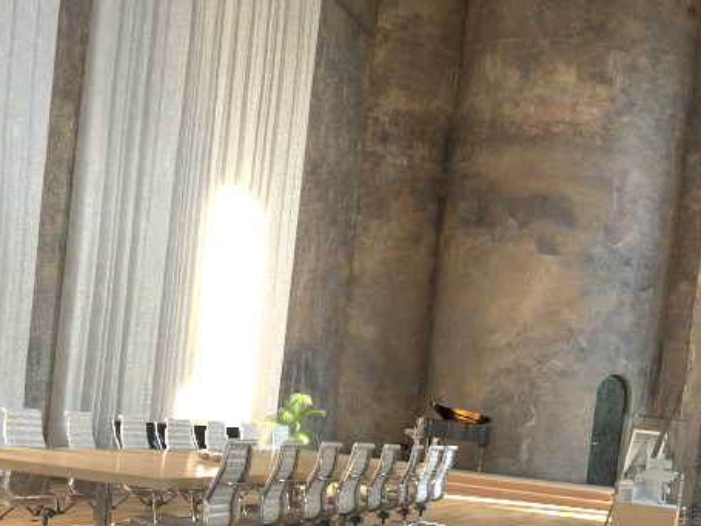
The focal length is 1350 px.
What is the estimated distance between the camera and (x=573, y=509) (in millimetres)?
23085

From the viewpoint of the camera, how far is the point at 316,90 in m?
25.8

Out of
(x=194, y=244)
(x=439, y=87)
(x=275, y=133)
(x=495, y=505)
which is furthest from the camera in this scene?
(x=439, y=87)

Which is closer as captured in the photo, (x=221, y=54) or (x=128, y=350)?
(x=128, y=350)

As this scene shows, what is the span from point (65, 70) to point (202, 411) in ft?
19.5

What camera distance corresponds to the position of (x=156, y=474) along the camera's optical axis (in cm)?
819

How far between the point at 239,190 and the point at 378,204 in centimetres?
723

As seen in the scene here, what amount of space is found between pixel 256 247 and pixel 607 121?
8.44 m

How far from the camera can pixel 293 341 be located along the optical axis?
25.5m

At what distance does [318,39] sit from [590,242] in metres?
6.49

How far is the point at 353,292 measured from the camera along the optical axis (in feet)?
93.6

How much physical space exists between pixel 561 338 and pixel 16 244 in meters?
13.7

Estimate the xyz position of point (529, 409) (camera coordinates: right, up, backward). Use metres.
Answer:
(3.53, -2.86, -26.88)

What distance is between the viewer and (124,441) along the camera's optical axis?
1124 cm

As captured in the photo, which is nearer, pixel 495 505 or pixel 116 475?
pixel 116 475

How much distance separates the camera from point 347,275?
2836cm

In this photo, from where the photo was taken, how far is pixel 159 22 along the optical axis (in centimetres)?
1900

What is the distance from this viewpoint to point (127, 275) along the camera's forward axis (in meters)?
18.6

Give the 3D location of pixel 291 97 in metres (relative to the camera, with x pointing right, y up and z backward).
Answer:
(-0.93, 2.69, -23.99)

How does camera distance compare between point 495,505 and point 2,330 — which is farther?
point 495,505

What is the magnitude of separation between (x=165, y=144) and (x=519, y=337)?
1012 centimetres

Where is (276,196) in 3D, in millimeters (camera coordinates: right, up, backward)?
(-1208, 1059, -23712)

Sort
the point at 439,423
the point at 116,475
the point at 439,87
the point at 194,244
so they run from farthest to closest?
1. the point at 439,87
2. the point at 439,423
3. the point at 194,244
4. the point at 116,475
